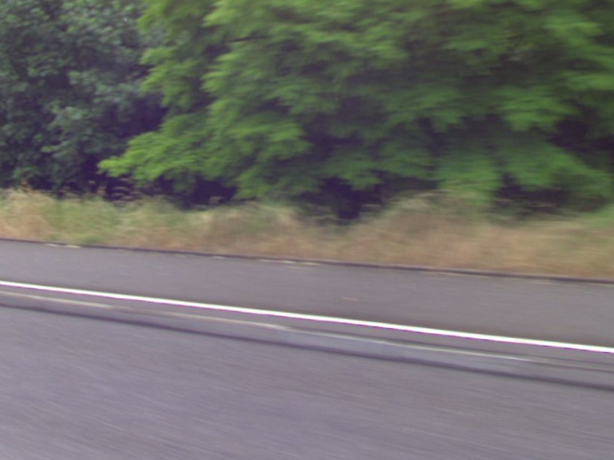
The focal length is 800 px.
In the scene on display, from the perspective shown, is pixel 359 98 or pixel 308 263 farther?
pixel 359 98

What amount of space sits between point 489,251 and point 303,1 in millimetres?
4059

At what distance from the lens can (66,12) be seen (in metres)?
15.5

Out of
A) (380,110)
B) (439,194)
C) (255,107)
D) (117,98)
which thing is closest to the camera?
(439,194)

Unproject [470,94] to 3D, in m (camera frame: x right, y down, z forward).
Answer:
(2.13, -1.77, 11.09)

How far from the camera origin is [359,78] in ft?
35.5

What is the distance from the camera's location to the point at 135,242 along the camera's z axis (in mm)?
11854

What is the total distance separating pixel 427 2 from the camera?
32.4 feet

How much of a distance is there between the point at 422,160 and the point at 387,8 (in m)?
2.16

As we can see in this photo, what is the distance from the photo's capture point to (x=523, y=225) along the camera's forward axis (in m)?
10.1

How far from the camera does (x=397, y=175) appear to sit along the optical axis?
11585mm

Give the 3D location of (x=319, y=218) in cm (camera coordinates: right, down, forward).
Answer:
(15, -18, 1253)

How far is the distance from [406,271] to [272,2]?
394cm

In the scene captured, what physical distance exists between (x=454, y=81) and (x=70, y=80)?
8.15 metres

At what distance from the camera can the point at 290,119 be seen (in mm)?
10989

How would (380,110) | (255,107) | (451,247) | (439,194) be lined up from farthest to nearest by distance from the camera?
1. (255,107)
2. (380,110)
3. (439,194)
4. (451,247)

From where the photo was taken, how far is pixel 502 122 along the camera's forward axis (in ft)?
42.4

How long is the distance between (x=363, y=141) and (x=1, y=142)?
7919 mm

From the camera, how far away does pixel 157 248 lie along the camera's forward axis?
37.2 ft

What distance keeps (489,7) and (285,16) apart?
2592mm

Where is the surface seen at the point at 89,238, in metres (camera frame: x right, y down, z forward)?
(-3.40, 0.15, 12.19)

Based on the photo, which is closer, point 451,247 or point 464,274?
point 464,274
